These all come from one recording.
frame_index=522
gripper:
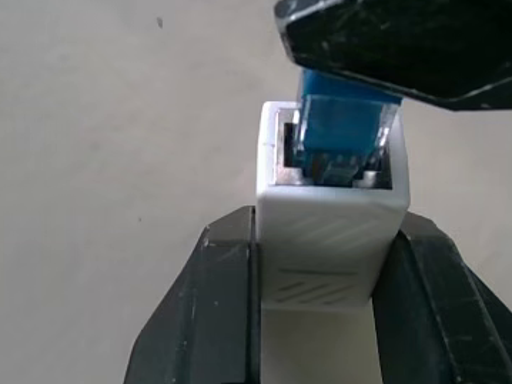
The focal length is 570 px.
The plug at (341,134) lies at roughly 75 mm from the camera.
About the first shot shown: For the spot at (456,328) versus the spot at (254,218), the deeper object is the spot at (254,218).
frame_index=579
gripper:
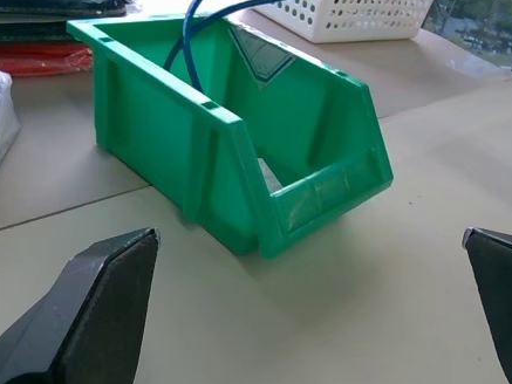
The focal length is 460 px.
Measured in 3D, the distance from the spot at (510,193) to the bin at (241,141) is 271 mm.
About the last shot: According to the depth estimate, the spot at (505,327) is 84 mm from the camera.
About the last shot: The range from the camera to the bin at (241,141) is 221 mm.
